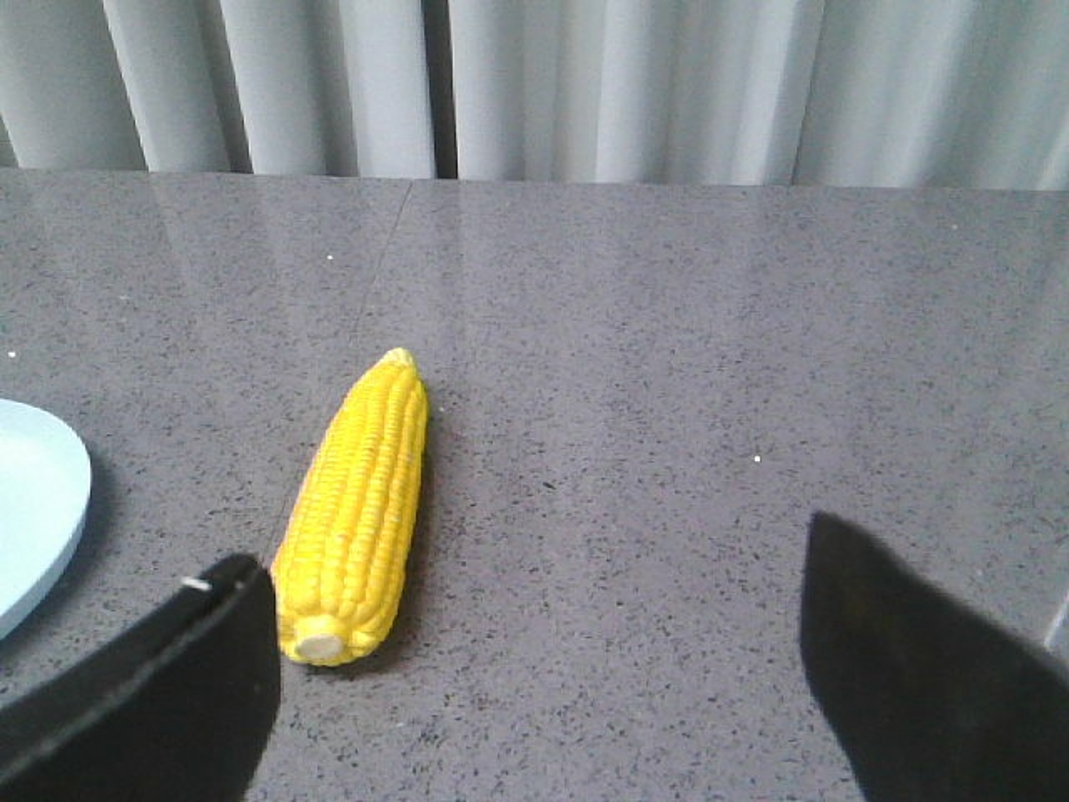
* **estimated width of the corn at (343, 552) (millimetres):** 48
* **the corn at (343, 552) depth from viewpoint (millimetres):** 299
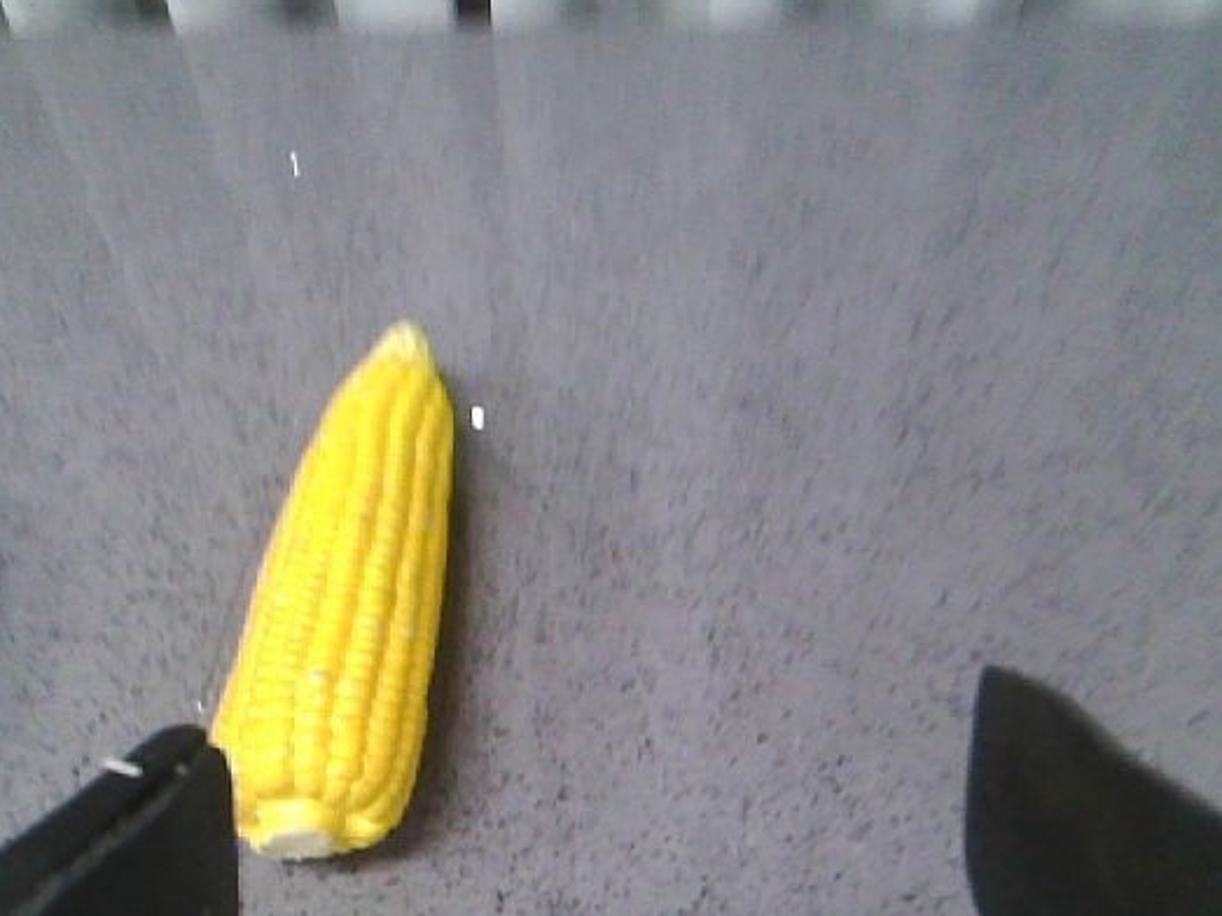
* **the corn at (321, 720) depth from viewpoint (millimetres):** 263
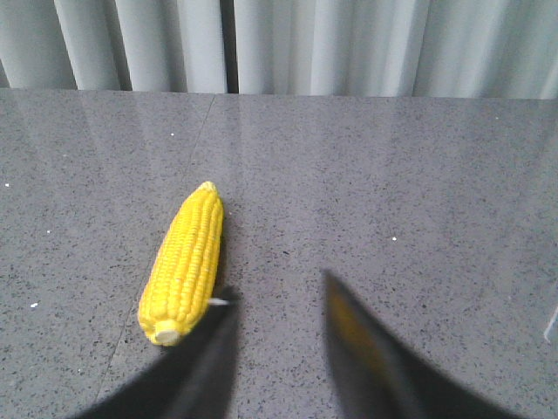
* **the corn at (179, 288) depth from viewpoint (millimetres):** 301
